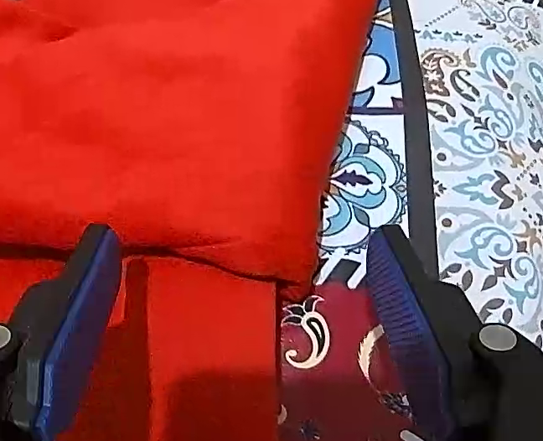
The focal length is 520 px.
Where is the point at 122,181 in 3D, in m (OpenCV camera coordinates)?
(-0.044, -0.011, 0.148)

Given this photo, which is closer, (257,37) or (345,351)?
(345,351)

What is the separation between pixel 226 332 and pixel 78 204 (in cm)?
5.8

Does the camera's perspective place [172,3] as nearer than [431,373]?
No

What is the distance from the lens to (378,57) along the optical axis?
20.2 cm

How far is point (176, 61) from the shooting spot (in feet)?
0.552

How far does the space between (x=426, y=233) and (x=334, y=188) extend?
33 mm

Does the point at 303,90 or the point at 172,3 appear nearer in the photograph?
the point at 303,90

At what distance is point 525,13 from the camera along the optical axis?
0.748 ft

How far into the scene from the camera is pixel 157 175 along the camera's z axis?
14.8 cm

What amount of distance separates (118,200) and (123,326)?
0.037m

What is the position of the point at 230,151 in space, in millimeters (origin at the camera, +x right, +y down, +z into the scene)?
(-12, -20, 150)

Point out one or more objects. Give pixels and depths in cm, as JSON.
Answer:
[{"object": "bed", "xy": [497, 91], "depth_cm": 19.1}, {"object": "red jacket", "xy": [54, 57], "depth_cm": 17.5}]

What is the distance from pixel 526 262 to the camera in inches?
6.02

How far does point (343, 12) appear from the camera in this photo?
0.184m

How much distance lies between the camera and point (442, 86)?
0.190 meters

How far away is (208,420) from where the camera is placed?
0.116 m

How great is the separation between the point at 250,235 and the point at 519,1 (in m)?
0.203
